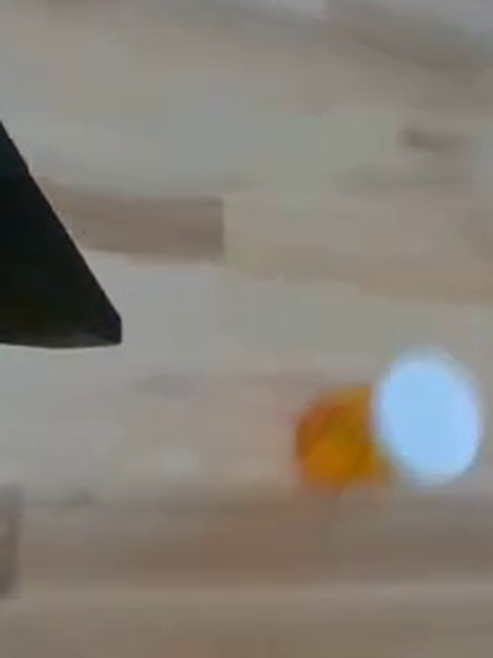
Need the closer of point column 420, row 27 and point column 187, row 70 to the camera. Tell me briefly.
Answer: Point column 187, row 70 is in front.
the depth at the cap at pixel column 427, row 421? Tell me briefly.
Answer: Approximately 26.9 centimetres.
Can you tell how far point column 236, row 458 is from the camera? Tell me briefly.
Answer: I'd say 30.5 centimetres.
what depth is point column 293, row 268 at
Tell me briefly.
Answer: It's 34.4 centimetres away.
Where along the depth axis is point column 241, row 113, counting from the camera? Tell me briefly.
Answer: Roughly 35.6 centimetres.
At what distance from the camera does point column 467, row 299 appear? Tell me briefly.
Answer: About 38.2 centimetres from the camera.
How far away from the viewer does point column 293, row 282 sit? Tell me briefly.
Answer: Roughly 34.2 centimetres.
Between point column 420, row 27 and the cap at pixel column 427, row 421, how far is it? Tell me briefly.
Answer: About 23.8 centimetres apart.
